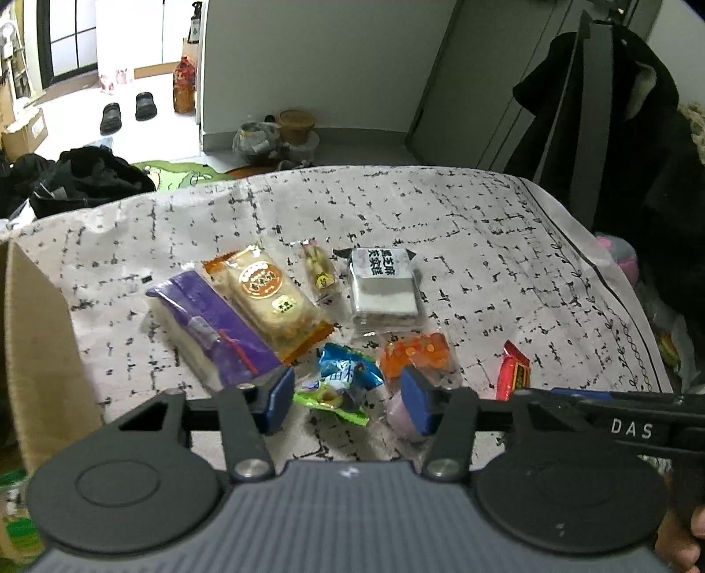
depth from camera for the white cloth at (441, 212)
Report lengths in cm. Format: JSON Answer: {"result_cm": 33.0}
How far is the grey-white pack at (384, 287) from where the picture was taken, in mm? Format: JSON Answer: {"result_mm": 246}
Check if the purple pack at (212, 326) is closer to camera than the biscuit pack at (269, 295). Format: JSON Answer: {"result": true}
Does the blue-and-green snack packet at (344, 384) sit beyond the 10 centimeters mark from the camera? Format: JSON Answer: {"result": true}
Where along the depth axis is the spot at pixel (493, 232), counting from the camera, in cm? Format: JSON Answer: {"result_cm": 34.6}
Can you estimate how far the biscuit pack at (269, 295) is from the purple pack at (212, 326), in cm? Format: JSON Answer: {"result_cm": 4.8}
